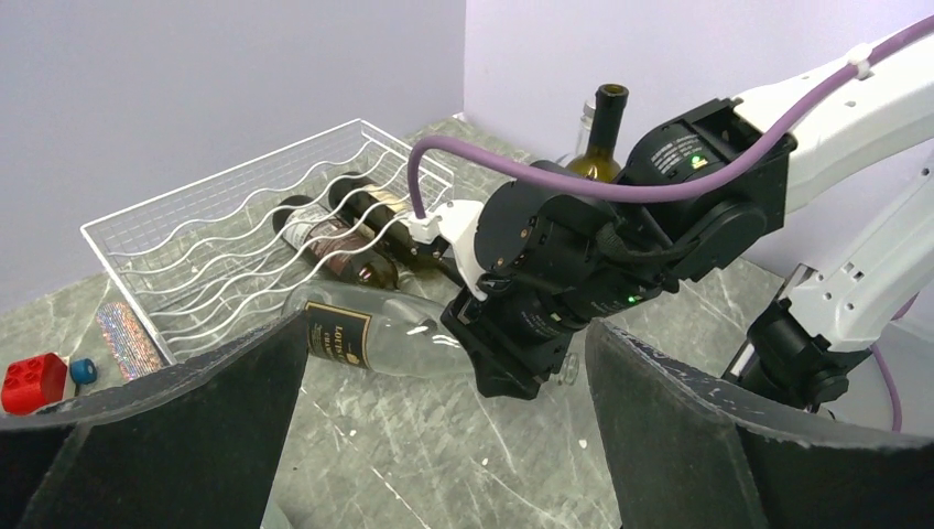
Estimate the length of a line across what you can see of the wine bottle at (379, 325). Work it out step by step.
Actual size ≈ 7.5 cm
Edge pixels: (372, 369), (385, 291)
Size in pixels = √((385 − 372)² + (369 − 291)²) = 79 px
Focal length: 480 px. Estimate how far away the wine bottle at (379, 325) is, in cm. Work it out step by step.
Depth = focal length × actual size ÷ size in pixels = 480 × 7.5 ÷ 79 = 45.6 cm
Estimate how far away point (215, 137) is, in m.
0.69
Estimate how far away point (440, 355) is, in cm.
43.6
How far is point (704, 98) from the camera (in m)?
0.69
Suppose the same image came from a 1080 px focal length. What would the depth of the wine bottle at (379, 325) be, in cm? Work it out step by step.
Depth = focal length × actual size ÷ size in pixels = 1080 × 7.5 ÷ 79 = 102.5 cm
